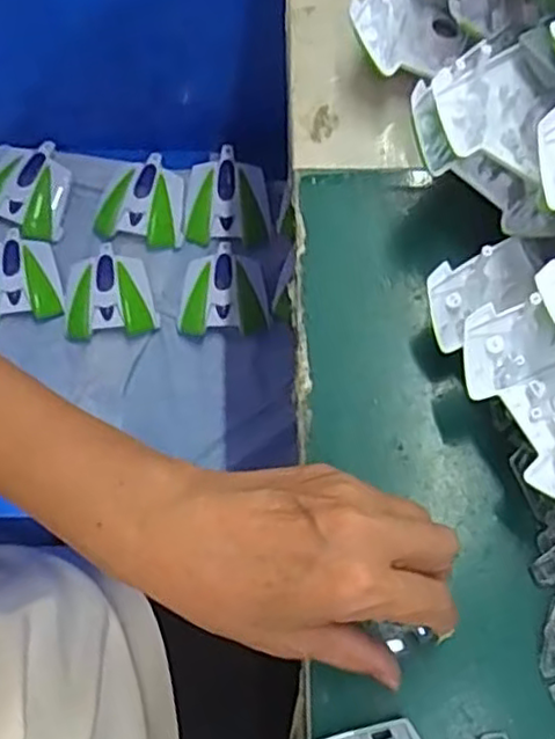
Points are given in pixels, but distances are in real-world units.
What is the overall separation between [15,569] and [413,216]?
32.1cm

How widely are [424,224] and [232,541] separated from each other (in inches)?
9.22

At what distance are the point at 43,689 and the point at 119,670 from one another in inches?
1.89

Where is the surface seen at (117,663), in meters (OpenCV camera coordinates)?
(-0.091, 0.170, 0.418)

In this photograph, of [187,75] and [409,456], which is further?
[187,75]

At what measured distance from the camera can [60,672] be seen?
392 millimetres

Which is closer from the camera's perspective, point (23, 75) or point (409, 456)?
point (409, 456)

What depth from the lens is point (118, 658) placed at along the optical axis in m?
0.422

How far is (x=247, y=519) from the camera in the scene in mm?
276

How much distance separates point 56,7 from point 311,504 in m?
0.637

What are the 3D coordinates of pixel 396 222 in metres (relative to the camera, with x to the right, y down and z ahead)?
(0.070, -0.081, 0.427)

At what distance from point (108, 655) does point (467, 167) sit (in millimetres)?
326

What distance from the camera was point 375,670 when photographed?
0.305 metres

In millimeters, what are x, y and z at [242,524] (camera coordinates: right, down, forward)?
(-12, 59, 275)

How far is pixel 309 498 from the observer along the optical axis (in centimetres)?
27.8

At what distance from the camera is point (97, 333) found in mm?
808

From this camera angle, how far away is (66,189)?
0.869 meters

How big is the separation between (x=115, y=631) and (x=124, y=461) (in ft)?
0.606

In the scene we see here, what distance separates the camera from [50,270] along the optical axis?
842 millimetres

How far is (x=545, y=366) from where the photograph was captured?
0.333 metres
